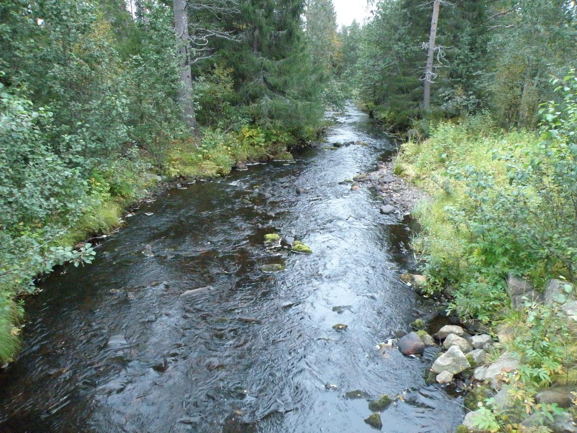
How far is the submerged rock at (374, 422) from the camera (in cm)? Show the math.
Edges: (364, 421), (381, 421)
True size ≈ 22.5 cm
Size in the image = 381 − 364 = 17 px
Focal length ≈ 350 px
Depth = focal length × true size ÷ size in the image = 350 × 22.5 ÷ 17 = 463.2 cm
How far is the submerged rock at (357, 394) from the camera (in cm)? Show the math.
Edges: (345, 395), (369, 394)
True size ≈ 33.9 cm
Size in the image = √((369 − 345)² + (395 − 394)²) = 24 px
Depth = focal length × true size ÷ size in the image = 350 × 33.9 ÷ 24 = 494.4 cm
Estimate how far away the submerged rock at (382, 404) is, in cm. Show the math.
Edges: (370, 410), (391, 398)
True size ≈ 32.5 cm
Size in the image = √((391 − 370)² + (410 − 398)²) = 24 px
Depth = focal length × true size ÷ size in the image = 350 × 32.5 ÷ 24 = 474.0 cm
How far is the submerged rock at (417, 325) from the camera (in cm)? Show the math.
Edges: (409, 325), (427, 325)
True size ≈ 31.7 cm
Size in the image = 427 − 409 = 18 px
Depth = focal length × true size ÷ size in the image = 350 × 31.7 ÷ 18 = 616.4 cm
